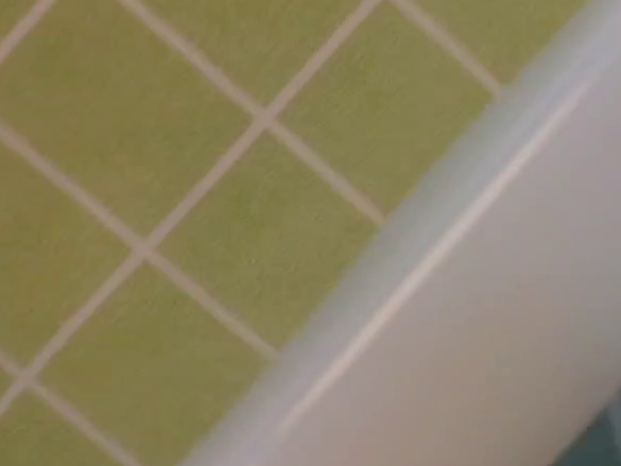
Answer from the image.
The distance from the camera to the surface at (66, 332) is 0.21 m.
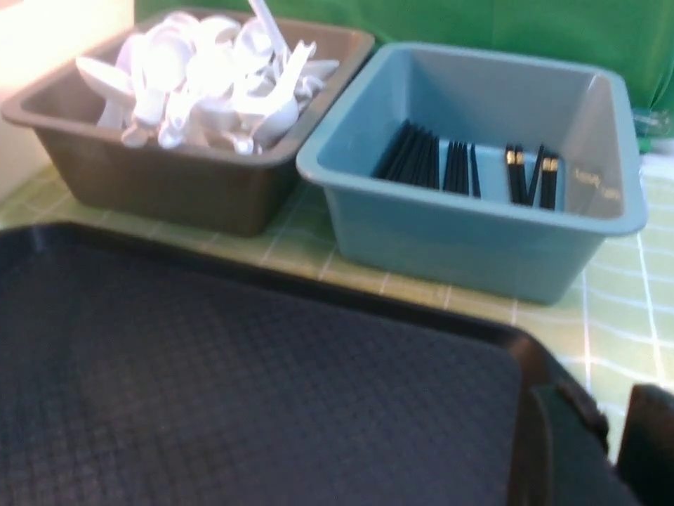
The distance from the camera to the surface at (642, 377) is 0.39 m.
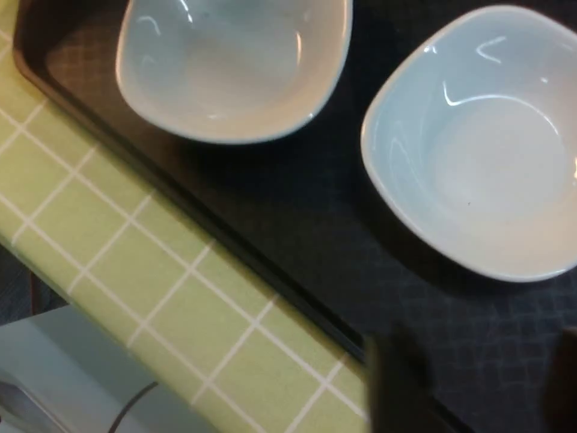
The distance from the camera to the surface at (198, 299) is 0.30 m.
